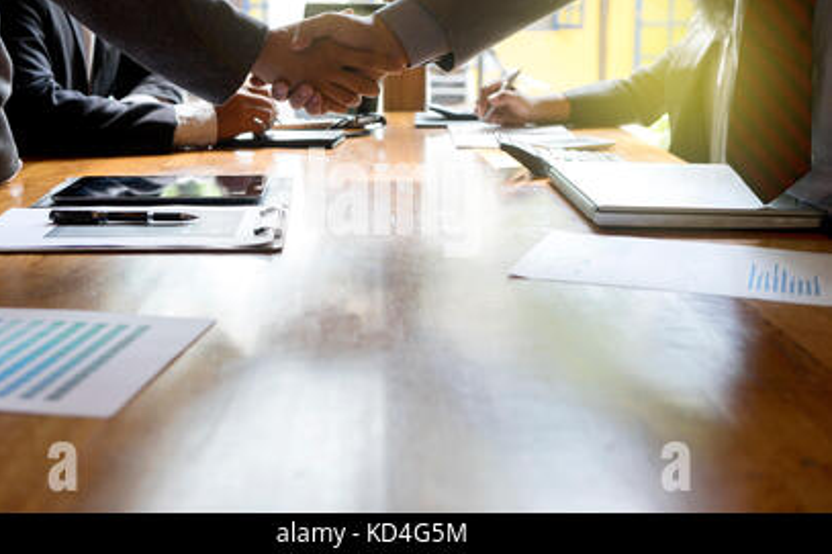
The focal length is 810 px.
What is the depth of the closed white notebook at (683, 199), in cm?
99.0
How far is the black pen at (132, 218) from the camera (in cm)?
94.8
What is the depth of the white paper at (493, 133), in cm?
183.9
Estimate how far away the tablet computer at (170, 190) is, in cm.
109.8
